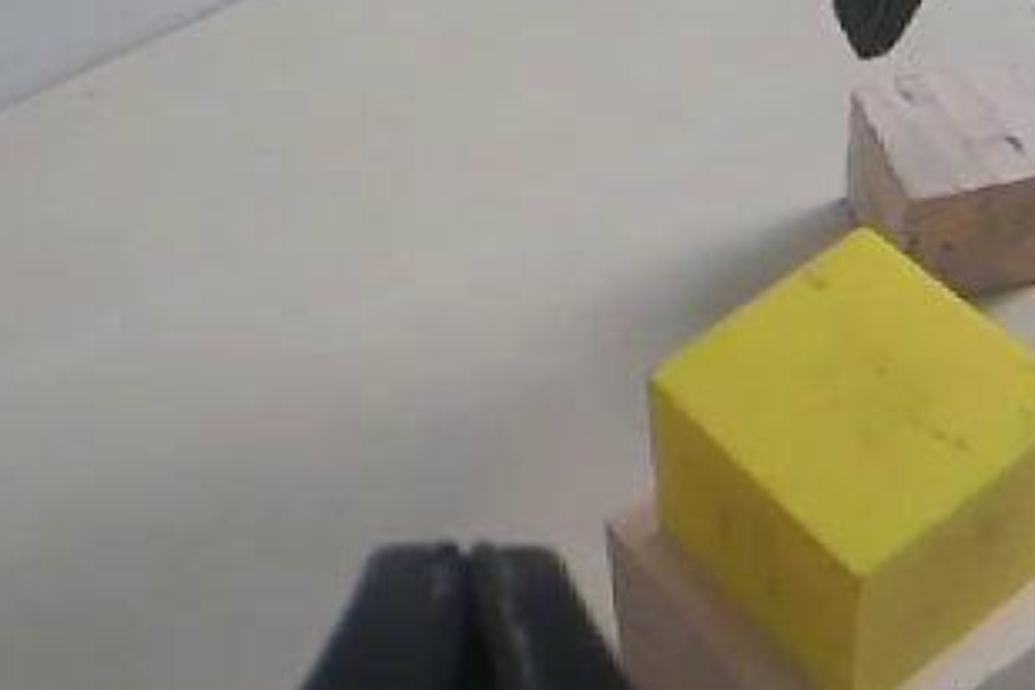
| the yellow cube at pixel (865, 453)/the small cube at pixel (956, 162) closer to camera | The yellow cube |
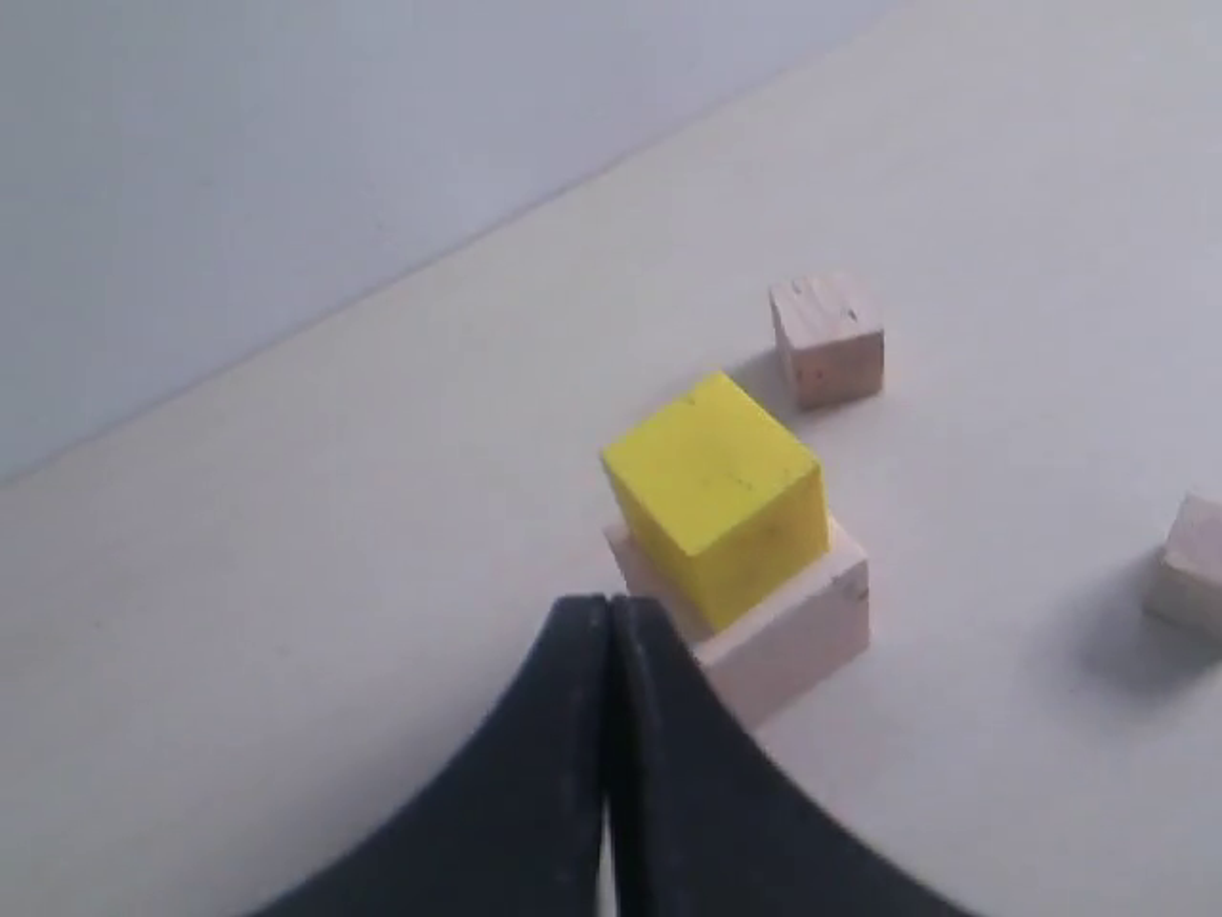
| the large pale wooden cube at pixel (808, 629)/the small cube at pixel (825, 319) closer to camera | The large pale wooden cube |
